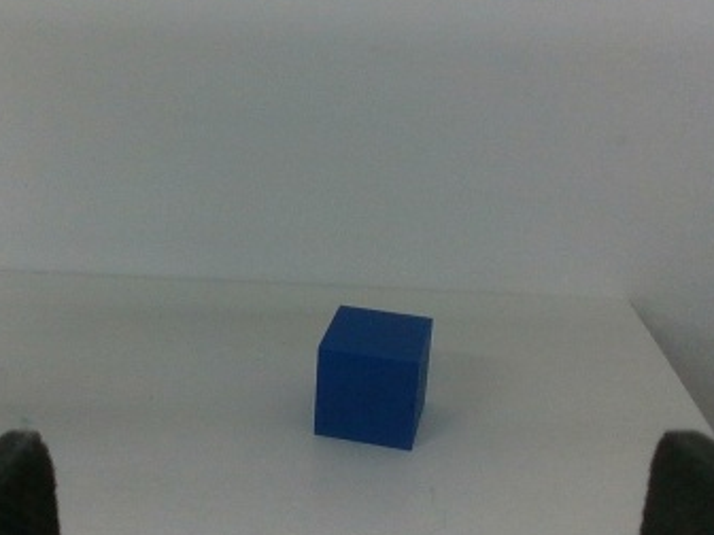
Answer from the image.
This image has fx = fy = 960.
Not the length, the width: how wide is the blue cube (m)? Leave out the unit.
0.052
